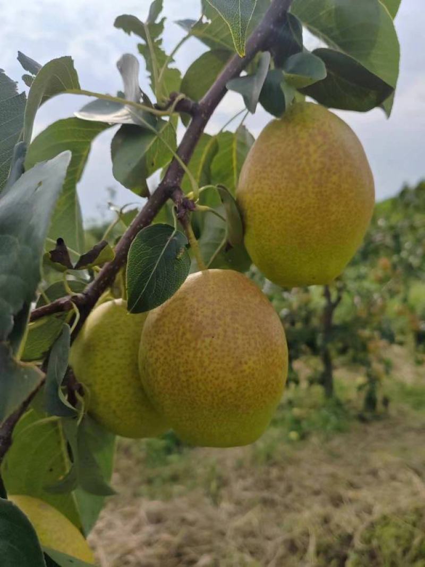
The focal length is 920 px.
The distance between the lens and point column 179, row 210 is 0.462 metres.
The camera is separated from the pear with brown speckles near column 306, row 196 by 0.467 metres.
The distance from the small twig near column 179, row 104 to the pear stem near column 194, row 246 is 0.082 metres.
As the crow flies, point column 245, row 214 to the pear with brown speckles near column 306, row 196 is 0.036 metres.
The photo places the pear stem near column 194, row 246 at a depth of 0.480 metres.
